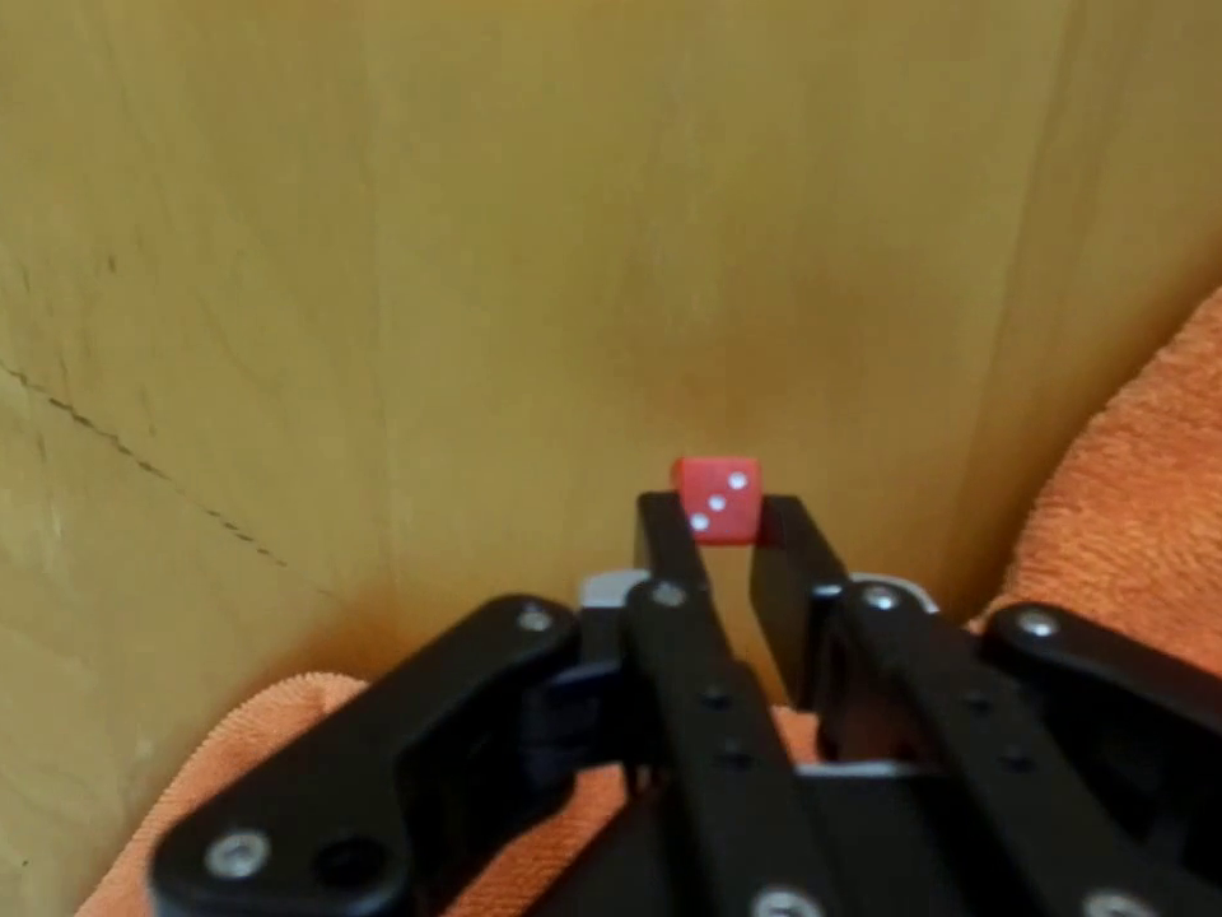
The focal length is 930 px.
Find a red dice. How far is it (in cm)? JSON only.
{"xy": [721, 497], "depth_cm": 16.8}
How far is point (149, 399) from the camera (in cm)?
20.4
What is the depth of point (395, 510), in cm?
21.2
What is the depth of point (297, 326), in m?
0.20
